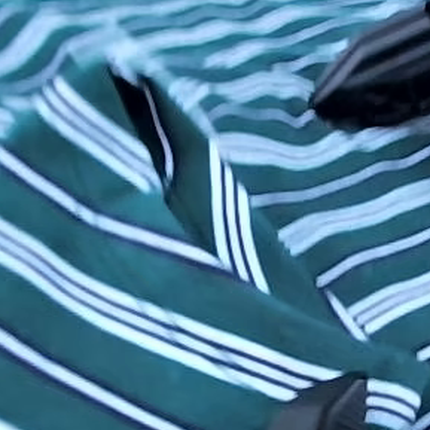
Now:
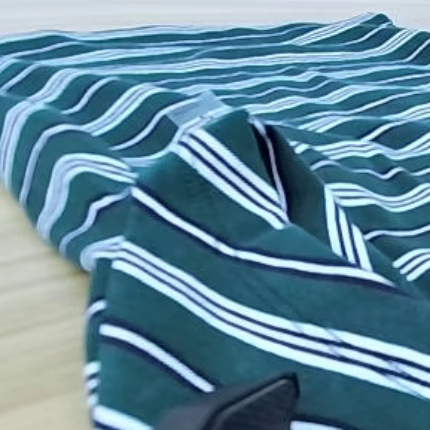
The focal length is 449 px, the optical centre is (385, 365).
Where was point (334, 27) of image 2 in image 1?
out of view
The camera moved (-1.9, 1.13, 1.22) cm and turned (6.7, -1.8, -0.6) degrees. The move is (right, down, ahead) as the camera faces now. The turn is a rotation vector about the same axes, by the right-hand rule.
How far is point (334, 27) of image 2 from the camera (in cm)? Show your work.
Match in image 1: out of view, so can't triangulate
Depth ≈ 30.9 cm
